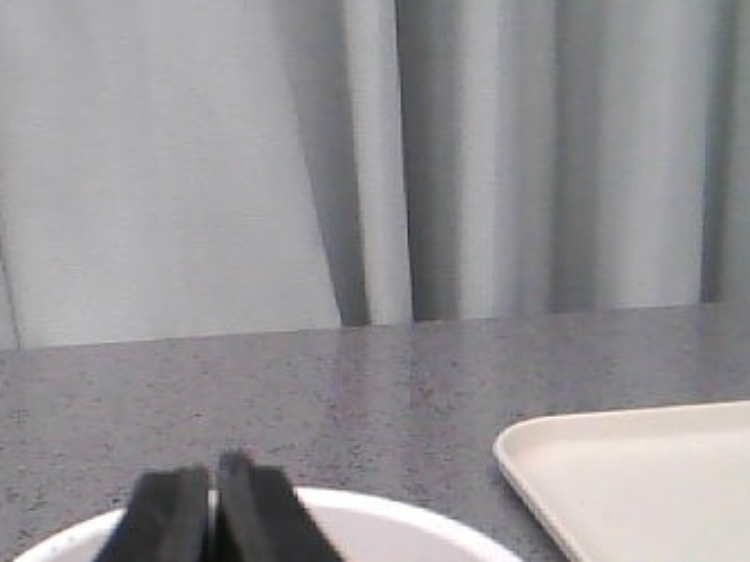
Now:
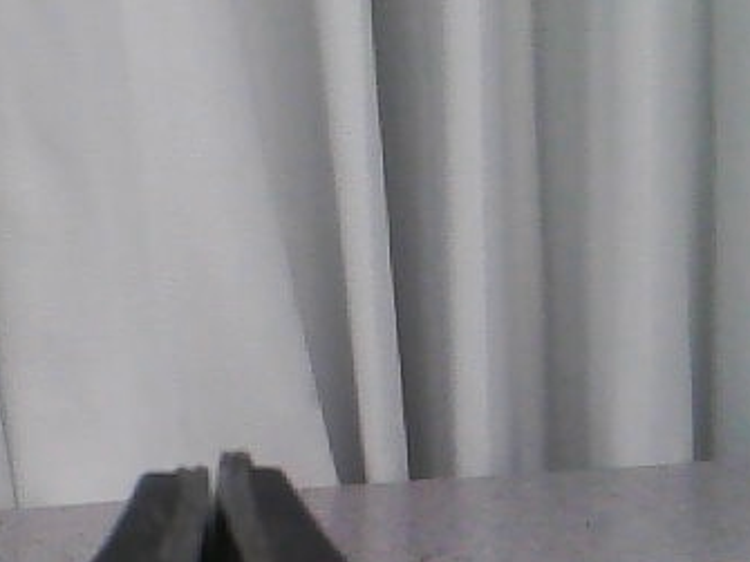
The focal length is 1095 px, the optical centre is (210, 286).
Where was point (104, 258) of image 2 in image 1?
[102, 95]
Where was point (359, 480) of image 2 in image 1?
[361, 322]
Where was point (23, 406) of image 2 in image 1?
[22, 247]
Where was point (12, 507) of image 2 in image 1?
[13, 347]
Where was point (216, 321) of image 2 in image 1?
[218, 161]
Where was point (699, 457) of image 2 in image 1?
[707, 298]
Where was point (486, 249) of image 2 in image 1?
[498, 86]
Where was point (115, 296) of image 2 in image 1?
[114, 135]
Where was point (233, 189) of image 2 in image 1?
[237, 21]
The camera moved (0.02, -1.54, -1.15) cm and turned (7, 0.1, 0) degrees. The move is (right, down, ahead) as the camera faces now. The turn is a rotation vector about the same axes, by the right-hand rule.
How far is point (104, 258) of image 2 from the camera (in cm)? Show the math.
In image 1: (102, 95)
Lens distortion: small
Without the rotation = (102, 95) rotated by (-7, -0.1, 0) degrees = (102, 231)
Shift in y = 231 - 258 = -27 px
Pixels from centre = 231 - 286 = -55 px
Depth = (focal length * move down - pixels from centre * move ahead) / shift = (1095 * (-1.54) - (-55) * (-1.15)) / (-27) = (-1686.3 - 63.25) / (-27) = -1749.55 / (-27) = 64.8 cm
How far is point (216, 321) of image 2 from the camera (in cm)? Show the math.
In image 1: (218, 161)
Lens distortion: small
Without the rotation = (218, 161) rotated by (-7, -0.1, 0) degrees = (216, 295)
Shift in y = 295 - 321 = -26 px
Pixels from centre = 295 - 286 = 9 px
Depth = (focal length * move down - pixels from centre * move ahead) / shift = (1095 * (-1.54) - 9 * (-1.15)) / (-26) = (-1686.3 - (-10.35)) / (-26) = -1675.95 / (-26) = 64.5 cm
